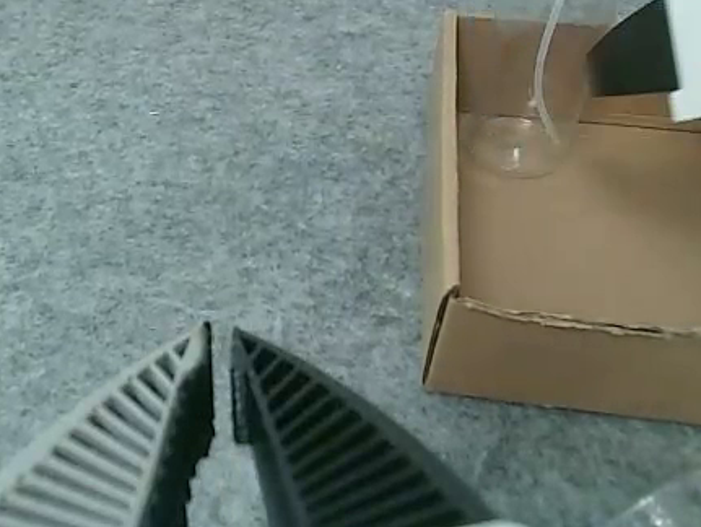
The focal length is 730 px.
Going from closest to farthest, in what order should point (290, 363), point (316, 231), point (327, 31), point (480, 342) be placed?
point (290, 363) < point (480, 342) < point (316, 231) < point (327, 31)

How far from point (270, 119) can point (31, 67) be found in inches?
5.12

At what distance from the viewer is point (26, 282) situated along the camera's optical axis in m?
0.270

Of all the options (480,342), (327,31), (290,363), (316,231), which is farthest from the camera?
(327,31)

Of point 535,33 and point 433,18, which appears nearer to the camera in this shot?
point 535,33

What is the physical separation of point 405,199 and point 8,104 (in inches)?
7.70

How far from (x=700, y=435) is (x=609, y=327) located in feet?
0.210

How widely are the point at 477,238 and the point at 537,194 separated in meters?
0.039

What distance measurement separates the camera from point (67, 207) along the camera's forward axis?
0.297 m

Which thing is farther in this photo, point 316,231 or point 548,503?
point 316,231

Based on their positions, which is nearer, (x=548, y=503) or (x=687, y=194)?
(x=548, y=503)

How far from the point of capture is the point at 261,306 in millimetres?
268

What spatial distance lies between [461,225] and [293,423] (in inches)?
8.16

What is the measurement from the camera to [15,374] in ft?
0.801

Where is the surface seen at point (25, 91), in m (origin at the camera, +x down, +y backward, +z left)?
(-0.084, -0.345, 0.159)

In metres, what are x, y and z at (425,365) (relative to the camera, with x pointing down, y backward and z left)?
(0.032, -0.239, -0.024)

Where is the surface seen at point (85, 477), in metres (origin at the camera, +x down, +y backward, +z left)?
(0.026, -0.088, 0.032)

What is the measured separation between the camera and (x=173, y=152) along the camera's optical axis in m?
0.321

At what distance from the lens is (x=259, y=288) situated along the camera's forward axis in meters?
0.274

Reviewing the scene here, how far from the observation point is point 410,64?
1.233 ft

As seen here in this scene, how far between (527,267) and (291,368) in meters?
0.188

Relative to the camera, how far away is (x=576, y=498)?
0.229 meters

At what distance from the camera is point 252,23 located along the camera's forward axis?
39.4 cm
